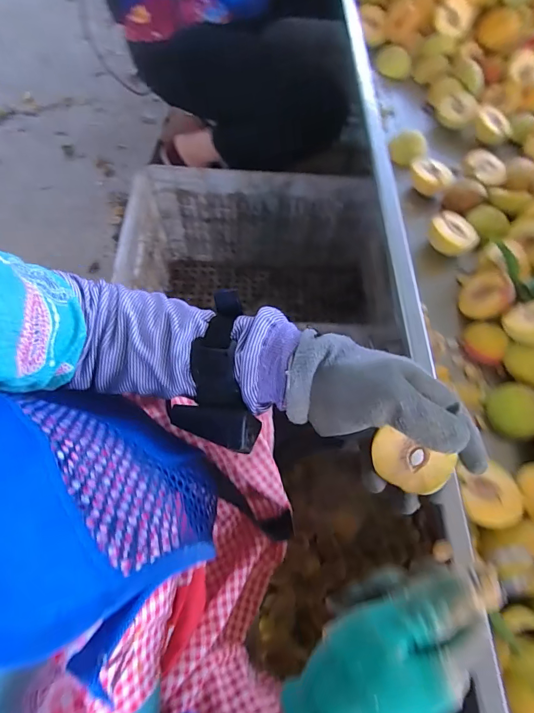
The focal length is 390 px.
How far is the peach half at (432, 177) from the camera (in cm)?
57.6
